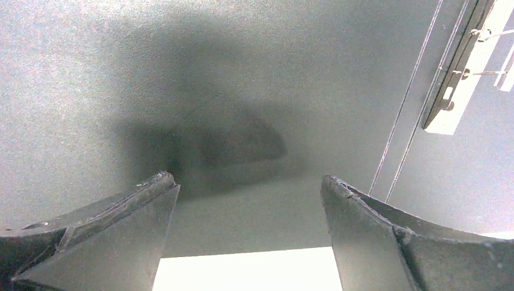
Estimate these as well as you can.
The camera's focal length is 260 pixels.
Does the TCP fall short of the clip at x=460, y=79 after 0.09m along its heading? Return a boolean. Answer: False
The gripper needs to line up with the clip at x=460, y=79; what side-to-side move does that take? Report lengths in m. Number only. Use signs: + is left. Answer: -0.147
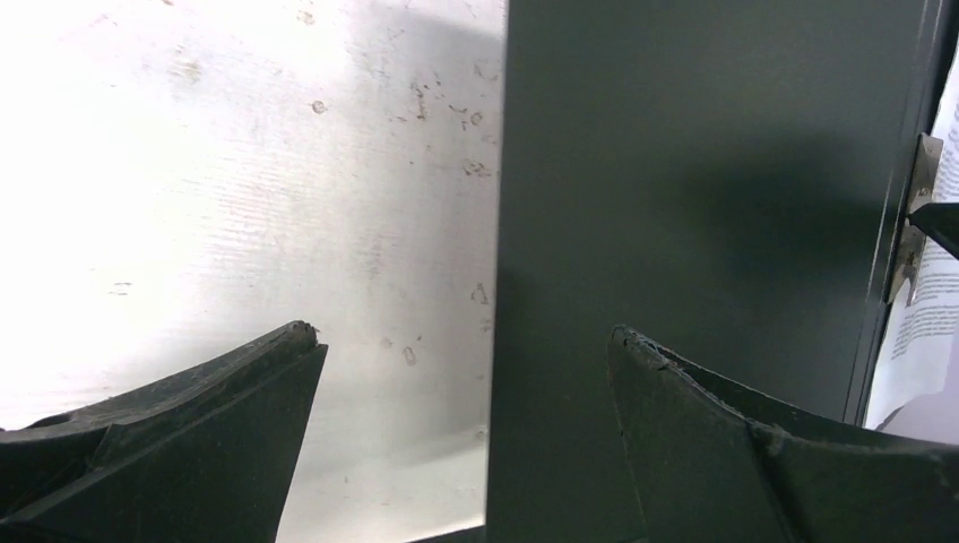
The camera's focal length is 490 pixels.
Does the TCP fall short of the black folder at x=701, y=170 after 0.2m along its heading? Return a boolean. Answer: False
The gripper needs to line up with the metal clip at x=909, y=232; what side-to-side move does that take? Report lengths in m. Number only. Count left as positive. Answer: -0.252
